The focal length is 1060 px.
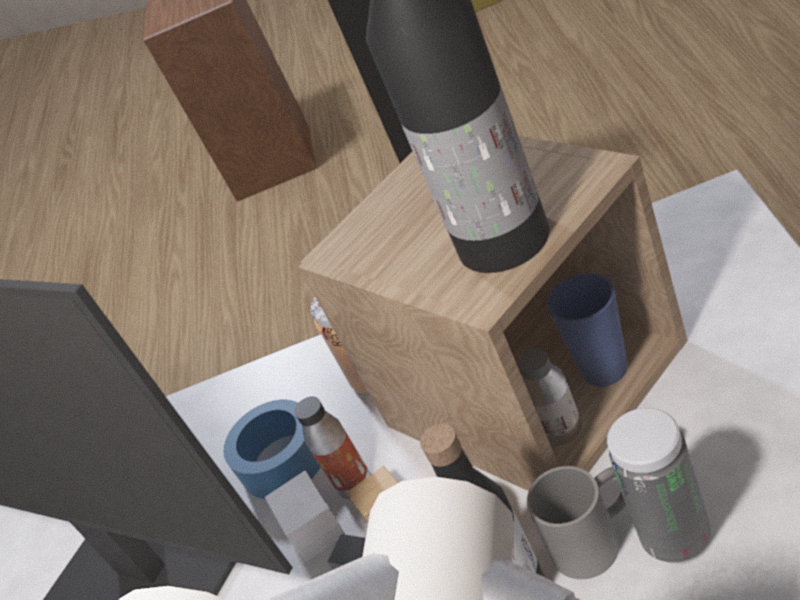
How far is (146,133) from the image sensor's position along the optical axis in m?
3.73

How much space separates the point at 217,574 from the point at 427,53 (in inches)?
24.44

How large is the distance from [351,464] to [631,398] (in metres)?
0.30

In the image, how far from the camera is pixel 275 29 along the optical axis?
399.0 cm

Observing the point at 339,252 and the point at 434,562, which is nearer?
the point at 434,562

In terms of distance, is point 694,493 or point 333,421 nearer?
point 694,493

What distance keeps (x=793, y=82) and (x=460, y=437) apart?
6.253 ft

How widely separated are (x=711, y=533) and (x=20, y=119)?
12.681 ft

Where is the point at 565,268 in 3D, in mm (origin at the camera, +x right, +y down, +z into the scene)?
(184, -35, 1173)

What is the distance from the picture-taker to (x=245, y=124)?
9.874 ft

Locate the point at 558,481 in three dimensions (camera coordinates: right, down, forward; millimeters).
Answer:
(147, 169, 981)

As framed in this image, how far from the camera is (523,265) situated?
93.4 centimetres

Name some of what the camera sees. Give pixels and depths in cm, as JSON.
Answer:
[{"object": "mug", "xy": [583, 536], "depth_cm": 93.5}, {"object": "cup", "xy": [593, 332], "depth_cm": 105.6}]

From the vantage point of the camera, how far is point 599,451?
106.7 centimetres

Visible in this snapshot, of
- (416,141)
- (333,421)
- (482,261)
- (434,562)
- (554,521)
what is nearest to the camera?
(434,562)

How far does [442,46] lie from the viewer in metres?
0.80

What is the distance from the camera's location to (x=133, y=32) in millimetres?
4503

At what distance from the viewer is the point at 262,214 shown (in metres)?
3.06
